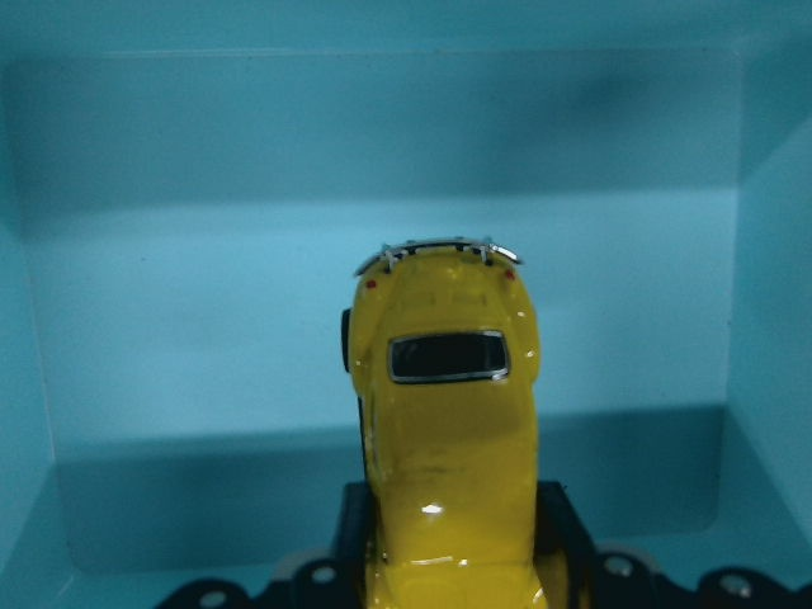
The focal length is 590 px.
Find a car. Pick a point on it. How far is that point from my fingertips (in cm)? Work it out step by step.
Where the fingertips would meet: pixel (451, 517), depth ≈ 16.0 cm
Car: pixel (440, 343), depth ≈ 13.9 cm
Ahead = object depth − fingertip depth = 13.9 − 16.0 = -2.1 cm
Right of the fingertips ≈ -0.4 cm
Down from the fingertips ≈ -4.9 cm
Distance = √(ahead² + right² + down²) = √((-2.1)² + (-0.4)² + (-4.9)²) = 5.3 cm
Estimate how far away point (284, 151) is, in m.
0.241
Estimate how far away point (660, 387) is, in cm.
27.6
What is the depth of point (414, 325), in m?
0.141
